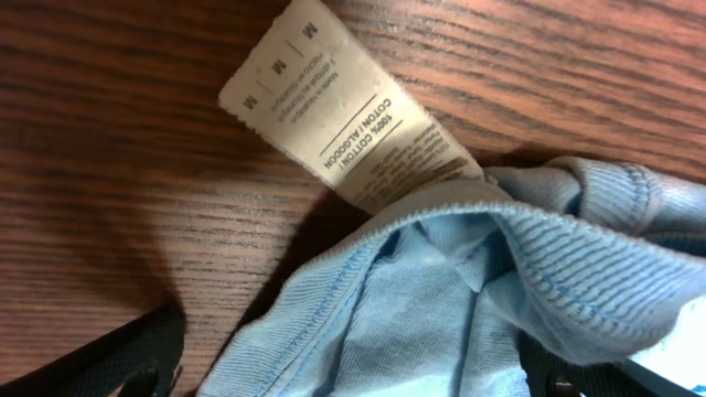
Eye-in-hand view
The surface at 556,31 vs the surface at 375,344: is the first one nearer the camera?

Yes.

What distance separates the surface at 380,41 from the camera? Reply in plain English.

6.9 centimeters.

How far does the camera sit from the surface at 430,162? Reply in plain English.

Somewhere near 8.3 centimeters.

